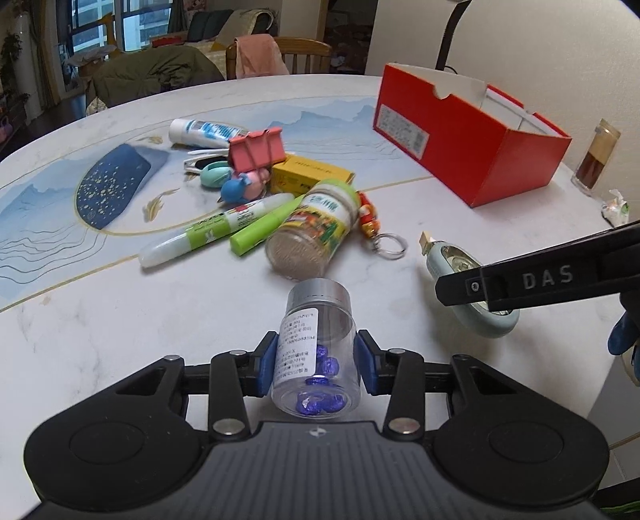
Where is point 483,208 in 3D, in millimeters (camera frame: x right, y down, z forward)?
(207, -74, 328)

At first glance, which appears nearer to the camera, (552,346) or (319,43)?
(552,346)

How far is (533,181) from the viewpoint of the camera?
0.367 metres

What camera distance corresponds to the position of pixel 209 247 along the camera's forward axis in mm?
239

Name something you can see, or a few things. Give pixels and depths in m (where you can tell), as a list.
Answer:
- clear jar (316, 352)
- bench (160, 320): 0.192 m

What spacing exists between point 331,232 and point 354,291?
0.050 meters

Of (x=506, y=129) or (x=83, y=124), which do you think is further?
(x=83, y=124)

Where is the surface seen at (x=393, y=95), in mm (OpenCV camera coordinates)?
(109, -244, 365)

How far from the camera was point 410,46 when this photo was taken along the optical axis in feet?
2.984

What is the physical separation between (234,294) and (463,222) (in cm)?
24.9

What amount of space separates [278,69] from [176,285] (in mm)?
1198

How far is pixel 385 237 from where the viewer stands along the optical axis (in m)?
0.270

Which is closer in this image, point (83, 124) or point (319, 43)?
point (83, 124)

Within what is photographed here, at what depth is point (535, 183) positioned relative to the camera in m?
0.378

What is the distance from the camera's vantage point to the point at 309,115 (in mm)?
443

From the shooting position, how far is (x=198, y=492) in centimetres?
3.9

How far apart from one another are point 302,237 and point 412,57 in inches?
45.49

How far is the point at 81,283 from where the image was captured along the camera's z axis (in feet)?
0.656
